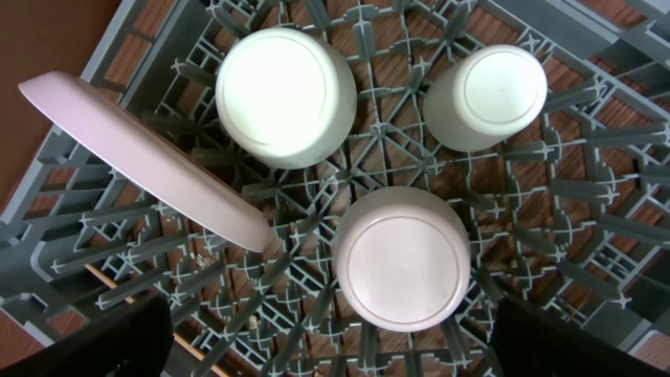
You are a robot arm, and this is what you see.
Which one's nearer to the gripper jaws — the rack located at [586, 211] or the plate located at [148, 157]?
the plate

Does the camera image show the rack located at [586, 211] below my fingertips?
no

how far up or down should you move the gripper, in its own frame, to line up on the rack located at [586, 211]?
76 mm down

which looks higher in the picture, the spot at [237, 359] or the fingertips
the fingertips

